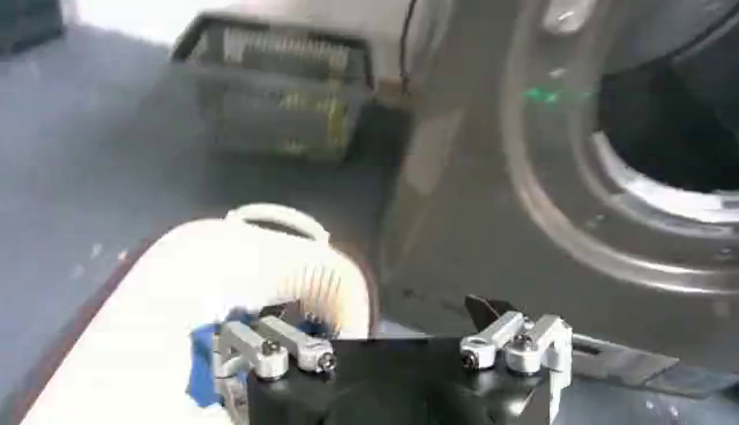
1. For this image, determine the depth of the point at (181, 365). [millimeters] Roughly is fine. Return JSON.
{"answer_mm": 562}
2. Camera-wise, the point at (83, 28) or the point at (381, 186), which is closer? Return JSON.
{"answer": "point at (381, 186)"}
3. Camera-to-point at (251, 188) range? [millimeters] Roughly is fine. Return JSON.
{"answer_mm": 912}
